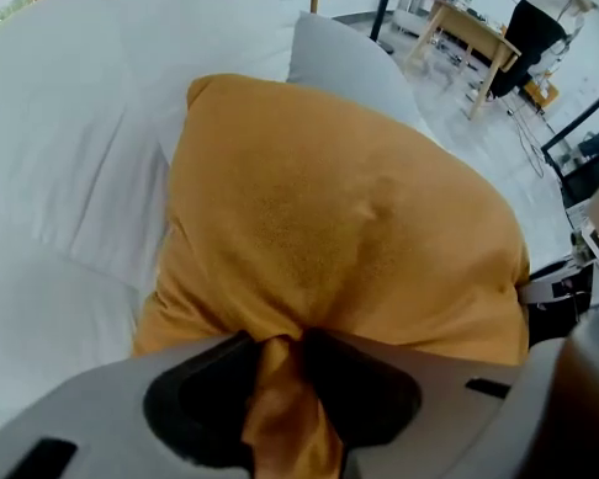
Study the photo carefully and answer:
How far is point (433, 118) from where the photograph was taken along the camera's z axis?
0.286 m

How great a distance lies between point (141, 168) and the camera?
0.427 ft

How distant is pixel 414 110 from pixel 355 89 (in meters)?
0.137

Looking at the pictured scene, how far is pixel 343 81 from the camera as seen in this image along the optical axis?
0.216m

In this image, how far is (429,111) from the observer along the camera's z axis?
0.280 meters

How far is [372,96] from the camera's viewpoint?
0.233m

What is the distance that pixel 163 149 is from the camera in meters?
0.143

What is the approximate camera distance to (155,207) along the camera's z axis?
15.8 cm

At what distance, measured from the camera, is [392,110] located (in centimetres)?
24.9

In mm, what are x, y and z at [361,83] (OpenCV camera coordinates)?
(96, -228, 223)

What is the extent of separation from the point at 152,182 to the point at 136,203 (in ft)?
0.088

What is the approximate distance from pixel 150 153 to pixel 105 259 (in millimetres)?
129

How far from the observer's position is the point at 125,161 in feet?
0.382

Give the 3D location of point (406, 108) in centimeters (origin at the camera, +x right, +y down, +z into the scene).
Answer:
(18.5, -22.0, 26.2)

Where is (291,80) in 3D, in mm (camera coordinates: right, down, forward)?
(-5, -208, 201)
